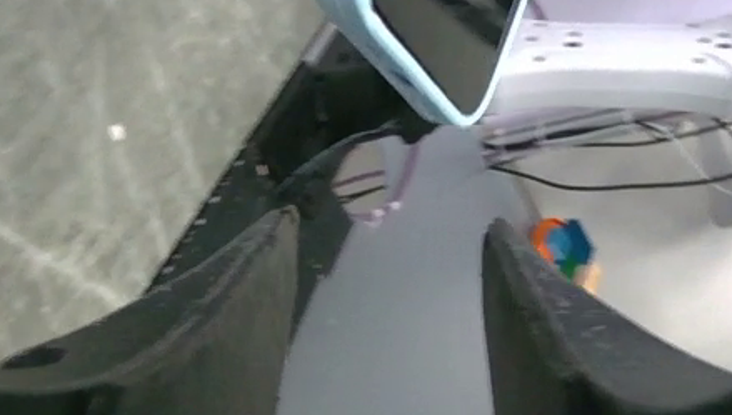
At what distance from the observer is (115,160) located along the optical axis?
41.8 cm

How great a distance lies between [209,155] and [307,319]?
0.463 ft

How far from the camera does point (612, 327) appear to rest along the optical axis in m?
0.088

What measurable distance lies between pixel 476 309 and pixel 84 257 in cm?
49.9

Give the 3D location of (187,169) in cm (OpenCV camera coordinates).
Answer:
(-11.2, -2.5, 46.4)

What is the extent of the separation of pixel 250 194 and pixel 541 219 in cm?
63.4

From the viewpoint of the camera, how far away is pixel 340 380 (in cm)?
56.1

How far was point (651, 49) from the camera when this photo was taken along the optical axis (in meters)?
0.473

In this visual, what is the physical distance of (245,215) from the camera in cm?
50.2

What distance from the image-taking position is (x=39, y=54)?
1.263 ft

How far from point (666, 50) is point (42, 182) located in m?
0.392

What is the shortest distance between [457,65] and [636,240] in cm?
113.2

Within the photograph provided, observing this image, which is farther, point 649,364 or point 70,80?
point 70,80

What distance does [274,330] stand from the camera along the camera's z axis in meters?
0.131

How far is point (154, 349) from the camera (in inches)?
3.21

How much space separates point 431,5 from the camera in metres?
0.133

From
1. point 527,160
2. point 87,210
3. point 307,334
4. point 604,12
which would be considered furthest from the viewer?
point 527,160

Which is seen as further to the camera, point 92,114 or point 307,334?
point 307,334

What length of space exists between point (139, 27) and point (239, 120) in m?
0.098

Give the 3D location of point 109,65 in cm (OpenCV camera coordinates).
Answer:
(-14.9, -8.3, 42.4)

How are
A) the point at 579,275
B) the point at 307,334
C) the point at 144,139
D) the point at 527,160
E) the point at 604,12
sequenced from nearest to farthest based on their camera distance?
the point at 144,139 → the point at 307,334 → the point at 604,12 → the point at 527,160 → the point at 579,275

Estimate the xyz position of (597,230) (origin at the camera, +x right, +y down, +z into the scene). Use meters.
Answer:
(0.388, 0.039, 1.183)

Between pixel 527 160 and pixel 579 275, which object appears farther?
pixel 579 275
